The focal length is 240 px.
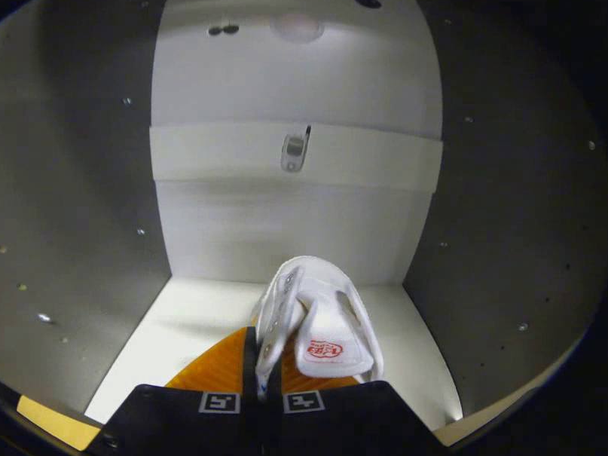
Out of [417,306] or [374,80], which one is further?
[417,306]

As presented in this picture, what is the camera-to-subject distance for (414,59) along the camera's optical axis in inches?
8.45

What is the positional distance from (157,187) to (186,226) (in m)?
0.07

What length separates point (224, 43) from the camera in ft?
0.63

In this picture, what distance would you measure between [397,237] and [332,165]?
0.484 feet

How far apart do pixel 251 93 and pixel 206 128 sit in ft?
0.23

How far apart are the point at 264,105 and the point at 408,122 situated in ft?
0.58

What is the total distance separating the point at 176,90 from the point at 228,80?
0.07m

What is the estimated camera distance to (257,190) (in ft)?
0.90

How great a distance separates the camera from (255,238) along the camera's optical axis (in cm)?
30.3

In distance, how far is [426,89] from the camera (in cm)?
23.5

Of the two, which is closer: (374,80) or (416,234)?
(374,80)

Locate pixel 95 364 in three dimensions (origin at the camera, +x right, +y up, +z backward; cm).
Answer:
(-19.2, -16.3, -12.8)

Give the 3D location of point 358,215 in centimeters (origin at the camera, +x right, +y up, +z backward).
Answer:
(6.9, 1.7, -30.0)

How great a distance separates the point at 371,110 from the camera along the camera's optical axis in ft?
0.80

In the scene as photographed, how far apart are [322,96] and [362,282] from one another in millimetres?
303

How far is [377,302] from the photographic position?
342mm

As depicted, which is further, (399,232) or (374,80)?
(399,232)

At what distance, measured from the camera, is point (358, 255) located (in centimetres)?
33.2

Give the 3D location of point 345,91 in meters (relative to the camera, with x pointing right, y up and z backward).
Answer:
(0.055, 0.176, -0.234)

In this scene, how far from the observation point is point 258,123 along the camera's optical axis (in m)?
0.24
